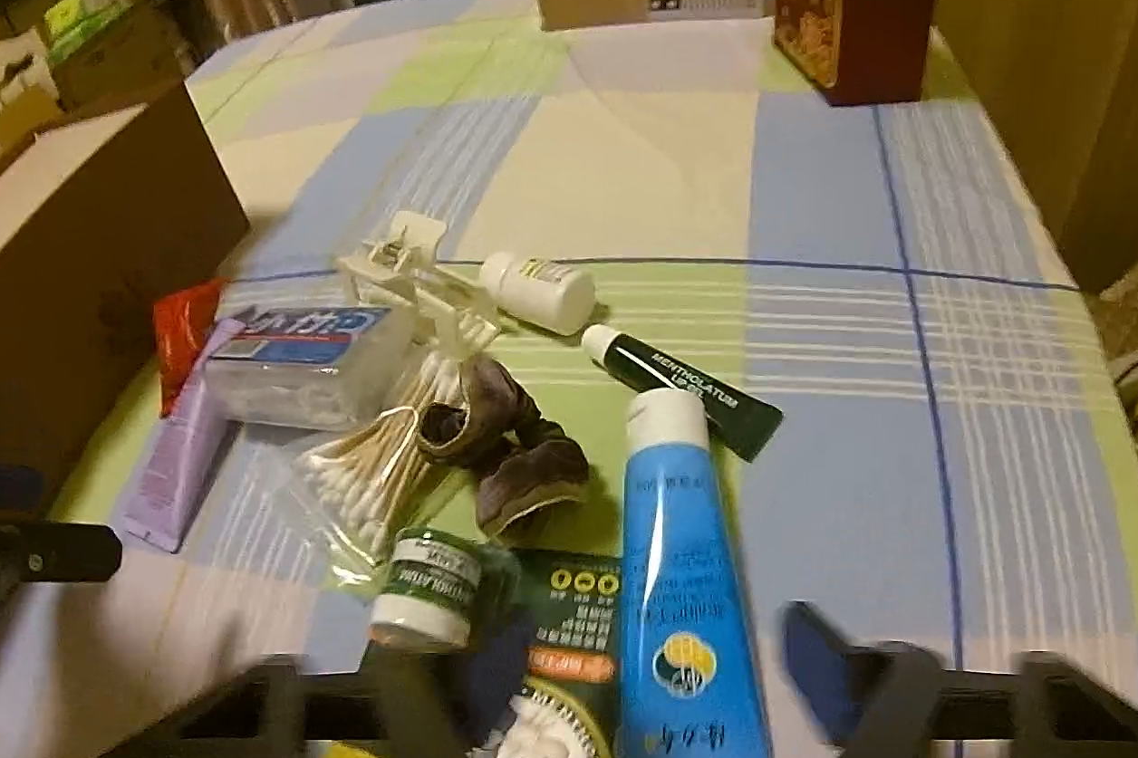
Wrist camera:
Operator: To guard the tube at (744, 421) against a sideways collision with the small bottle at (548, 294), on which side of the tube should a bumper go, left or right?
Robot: Left
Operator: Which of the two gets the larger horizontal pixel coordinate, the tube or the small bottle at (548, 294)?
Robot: The tube
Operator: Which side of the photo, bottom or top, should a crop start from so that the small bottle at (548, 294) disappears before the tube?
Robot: Top
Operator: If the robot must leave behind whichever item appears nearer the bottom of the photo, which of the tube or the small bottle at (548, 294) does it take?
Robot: The small bottle
